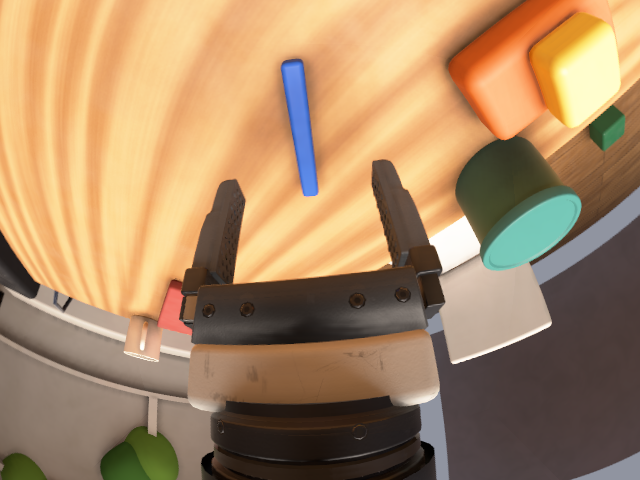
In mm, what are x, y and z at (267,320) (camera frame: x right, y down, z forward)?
(-15, 22, 66)

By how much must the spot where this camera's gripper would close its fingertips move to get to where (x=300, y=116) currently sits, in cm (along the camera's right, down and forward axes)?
(-0.3, -3.9, 0.4)

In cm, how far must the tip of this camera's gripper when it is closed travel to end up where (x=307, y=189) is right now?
5.1

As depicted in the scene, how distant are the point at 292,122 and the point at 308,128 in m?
0.010

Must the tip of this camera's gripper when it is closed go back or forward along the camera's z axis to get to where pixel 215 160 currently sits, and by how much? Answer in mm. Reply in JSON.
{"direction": "forward", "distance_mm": 36}

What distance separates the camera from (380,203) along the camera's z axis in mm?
110

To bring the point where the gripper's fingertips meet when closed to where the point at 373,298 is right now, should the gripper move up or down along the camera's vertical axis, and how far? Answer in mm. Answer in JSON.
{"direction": "down", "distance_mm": 47}

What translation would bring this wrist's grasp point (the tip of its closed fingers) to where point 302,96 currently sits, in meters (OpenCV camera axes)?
(-0.002, -0.046, -0.007)

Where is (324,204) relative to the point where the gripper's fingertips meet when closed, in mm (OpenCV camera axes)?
(12, 1, 82)

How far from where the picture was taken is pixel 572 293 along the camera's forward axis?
6.116 feet

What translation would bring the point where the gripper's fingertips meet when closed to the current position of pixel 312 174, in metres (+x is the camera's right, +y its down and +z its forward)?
(0.003, -0.013, 0.040)

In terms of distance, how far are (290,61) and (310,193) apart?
0.313ft

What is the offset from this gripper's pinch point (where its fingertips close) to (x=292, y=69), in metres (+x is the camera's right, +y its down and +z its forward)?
(-0.006, -0.056, -0.020)

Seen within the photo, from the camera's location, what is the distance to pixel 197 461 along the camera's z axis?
91.9cm

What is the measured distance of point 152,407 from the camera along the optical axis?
935 millimetres

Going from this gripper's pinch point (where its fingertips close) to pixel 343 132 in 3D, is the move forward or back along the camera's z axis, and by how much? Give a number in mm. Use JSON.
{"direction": "forward", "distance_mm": 27}

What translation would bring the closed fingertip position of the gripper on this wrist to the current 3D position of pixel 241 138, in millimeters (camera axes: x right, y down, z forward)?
(-44, -36, 24)

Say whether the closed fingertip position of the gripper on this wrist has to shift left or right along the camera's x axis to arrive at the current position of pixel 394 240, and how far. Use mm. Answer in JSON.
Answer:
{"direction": "right", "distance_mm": 36}

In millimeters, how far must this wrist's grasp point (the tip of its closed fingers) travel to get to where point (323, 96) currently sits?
55
